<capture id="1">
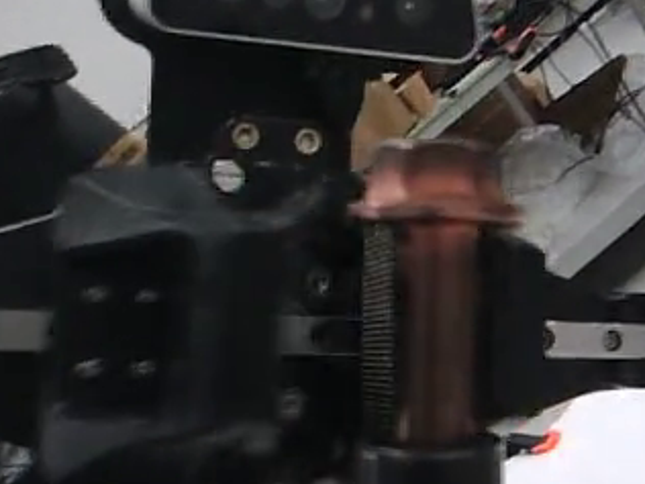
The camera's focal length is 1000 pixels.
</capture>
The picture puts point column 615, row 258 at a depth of 2.74 meters.
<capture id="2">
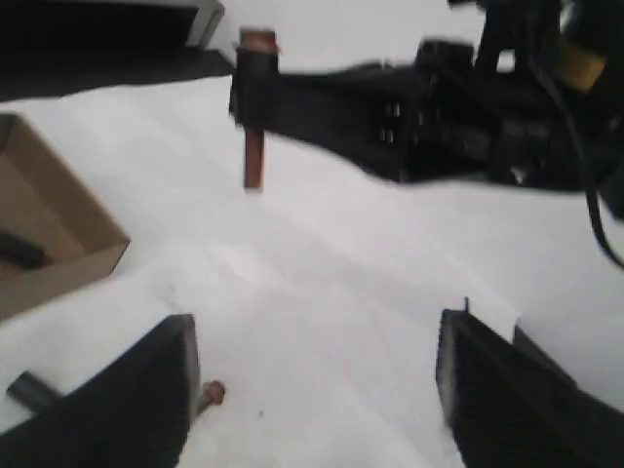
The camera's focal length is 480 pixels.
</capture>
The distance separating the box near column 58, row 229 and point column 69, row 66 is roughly 0.25 meters.
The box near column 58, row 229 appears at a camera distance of 0.38 meters.
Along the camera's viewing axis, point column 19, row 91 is 0.47 meters out.
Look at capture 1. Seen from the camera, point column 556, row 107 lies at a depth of 2.93 meters.
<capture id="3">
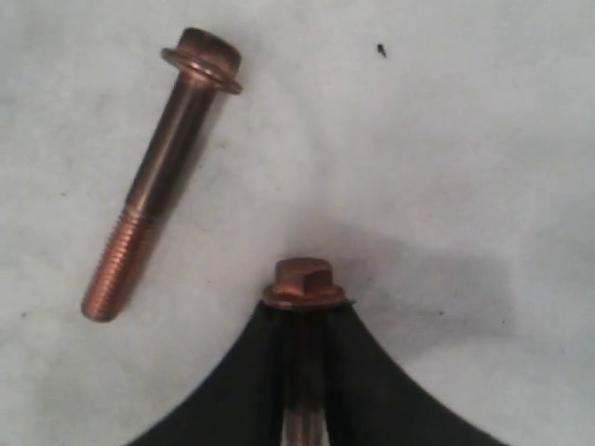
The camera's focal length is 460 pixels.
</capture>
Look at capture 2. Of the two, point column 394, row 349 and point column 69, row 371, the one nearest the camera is point column 69, row 371.
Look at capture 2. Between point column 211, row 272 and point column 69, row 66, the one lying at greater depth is point column 69, row 66.
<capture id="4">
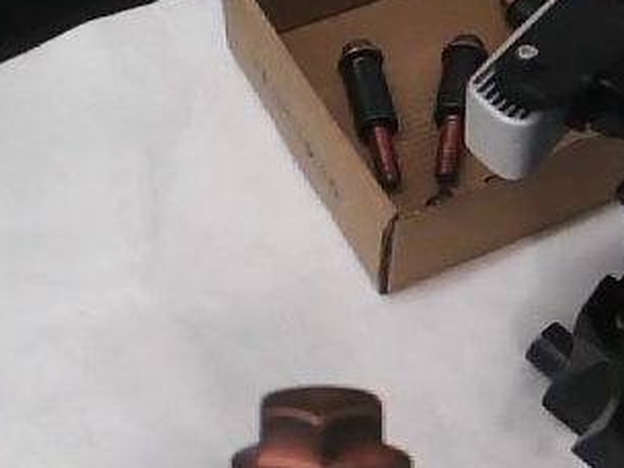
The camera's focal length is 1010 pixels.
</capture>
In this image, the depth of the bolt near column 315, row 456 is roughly 0.11 meters.
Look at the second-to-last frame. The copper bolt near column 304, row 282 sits 0.10 meters from the camera.
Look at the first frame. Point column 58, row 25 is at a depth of 3.56 meters.
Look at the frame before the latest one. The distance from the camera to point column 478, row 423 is 0.12 meters.
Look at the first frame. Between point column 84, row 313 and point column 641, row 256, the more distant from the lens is point column 641, row 256.
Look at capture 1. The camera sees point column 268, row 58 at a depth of 0.20 meters.
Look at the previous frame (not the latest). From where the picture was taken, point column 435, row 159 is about 0.11 meters away.
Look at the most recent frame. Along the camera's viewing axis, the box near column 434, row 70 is 0.45 meters out.
